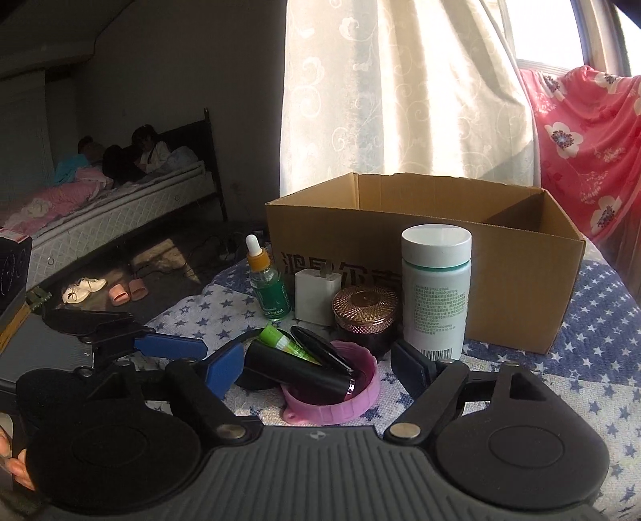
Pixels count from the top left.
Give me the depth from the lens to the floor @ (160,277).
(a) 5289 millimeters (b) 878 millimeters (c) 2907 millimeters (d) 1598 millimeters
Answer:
d
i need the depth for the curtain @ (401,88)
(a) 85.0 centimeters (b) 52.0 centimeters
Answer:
a
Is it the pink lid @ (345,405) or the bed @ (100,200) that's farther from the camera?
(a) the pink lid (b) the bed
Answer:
b
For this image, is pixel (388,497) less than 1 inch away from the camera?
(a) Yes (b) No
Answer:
b
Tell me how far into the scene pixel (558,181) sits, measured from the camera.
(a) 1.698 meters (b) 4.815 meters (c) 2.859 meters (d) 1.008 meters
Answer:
d
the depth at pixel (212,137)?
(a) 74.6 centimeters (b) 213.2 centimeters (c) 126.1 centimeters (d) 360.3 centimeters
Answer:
b
